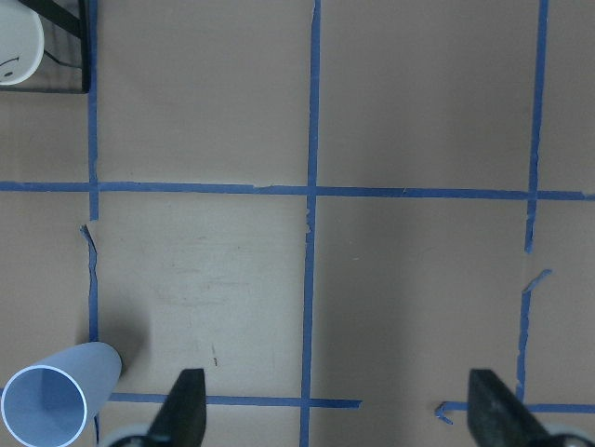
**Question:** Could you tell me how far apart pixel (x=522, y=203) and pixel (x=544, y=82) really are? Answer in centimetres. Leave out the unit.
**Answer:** 13.1

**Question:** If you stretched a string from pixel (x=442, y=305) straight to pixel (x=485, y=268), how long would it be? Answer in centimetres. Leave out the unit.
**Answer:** 6.2

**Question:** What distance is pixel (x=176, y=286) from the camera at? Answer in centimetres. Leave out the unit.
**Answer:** 48.1

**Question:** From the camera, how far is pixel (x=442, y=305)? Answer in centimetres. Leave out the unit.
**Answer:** 47.8

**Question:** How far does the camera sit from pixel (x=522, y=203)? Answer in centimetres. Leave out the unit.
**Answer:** 46.9

